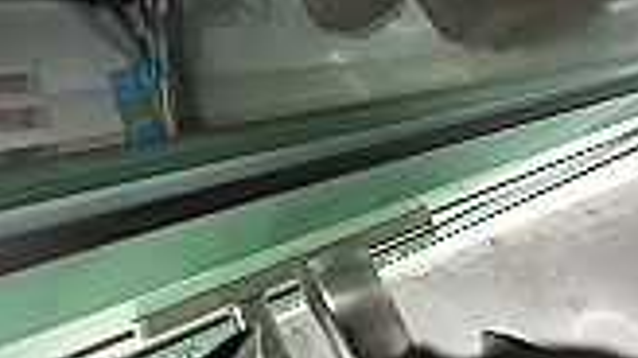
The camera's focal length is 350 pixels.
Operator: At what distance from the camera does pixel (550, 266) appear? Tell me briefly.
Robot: In this image, the depth of pixel (550, 266) is roughly 1118 mm.
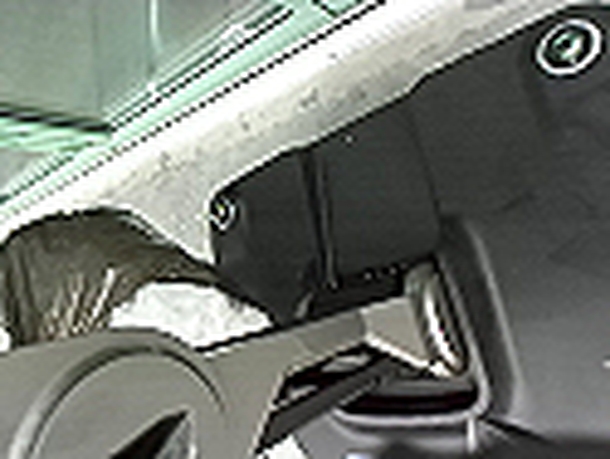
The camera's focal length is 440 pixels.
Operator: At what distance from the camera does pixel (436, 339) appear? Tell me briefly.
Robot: In this image, the depth of pixel (436, 339) is roughly 454 mm.
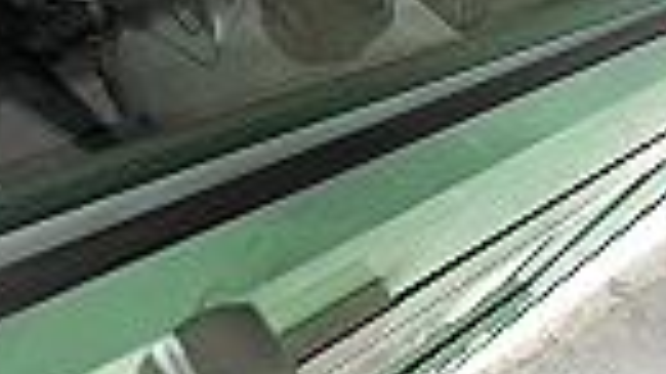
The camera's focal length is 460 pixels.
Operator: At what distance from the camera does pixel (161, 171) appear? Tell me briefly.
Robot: In this image, the depth of pixel (161, 171) is roughly 134 mm.
